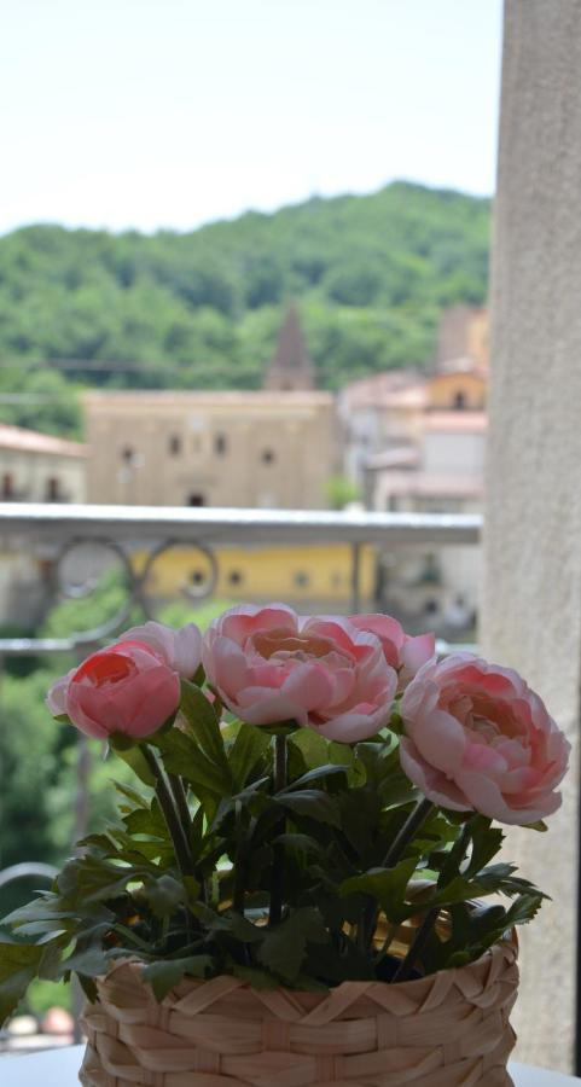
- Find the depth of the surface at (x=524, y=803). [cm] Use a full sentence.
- The estimated depth of the surface at (x=524, y=803) from the camera is 76.9 centimetres.
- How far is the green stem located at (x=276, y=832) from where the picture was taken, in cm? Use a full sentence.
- The distance from the camera to the green stem located at (x=276, y=832) is 77.3 centimetres.
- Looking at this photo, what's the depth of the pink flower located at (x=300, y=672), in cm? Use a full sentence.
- From where the picture was taken, the pink flower located at (x=300, y=672) is about 76.9 centimetres away.
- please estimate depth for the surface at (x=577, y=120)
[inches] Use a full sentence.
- The surface at (x=577, y=120) lies at roughly 33.1 inches from the camera.
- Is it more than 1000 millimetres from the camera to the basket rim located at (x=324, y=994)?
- No.
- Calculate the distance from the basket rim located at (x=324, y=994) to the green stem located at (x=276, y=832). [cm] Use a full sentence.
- Between the basket rim located at (x=324, y=994) and the green stem located at (x=276, y=832), the distance is 6.8 centimetres.
